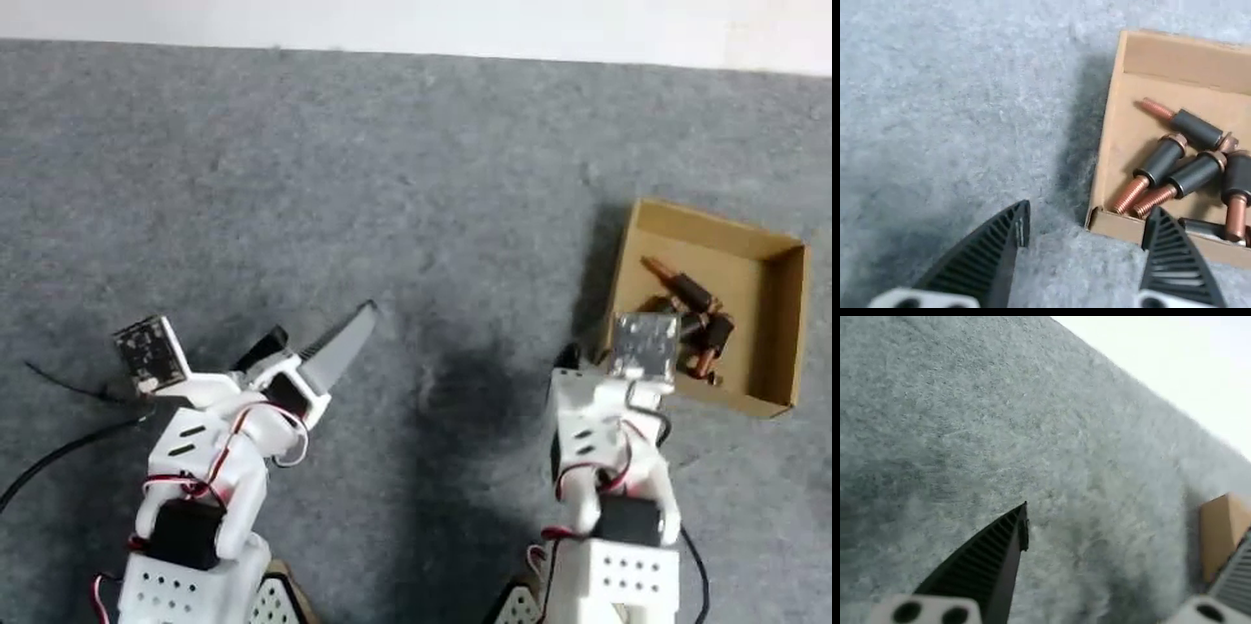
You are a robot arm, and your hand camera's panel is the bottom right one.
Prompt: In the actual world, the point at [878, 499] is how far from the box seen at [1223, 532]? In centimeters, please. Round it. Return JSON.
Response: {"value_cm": 33}

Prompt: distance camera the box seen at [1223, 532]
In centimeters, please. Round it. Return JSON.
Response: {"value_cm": 32}

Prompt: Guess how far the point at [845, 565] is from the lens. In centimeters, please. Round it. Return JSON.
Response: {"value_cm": 14}

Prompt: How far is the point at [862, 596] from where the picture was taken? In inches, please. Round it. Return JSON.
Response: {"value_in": 6}

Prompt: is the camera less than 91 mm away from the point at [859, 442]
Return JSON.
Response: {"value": false}

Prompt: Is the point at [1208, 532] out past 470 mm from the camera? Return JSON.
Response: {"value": false}

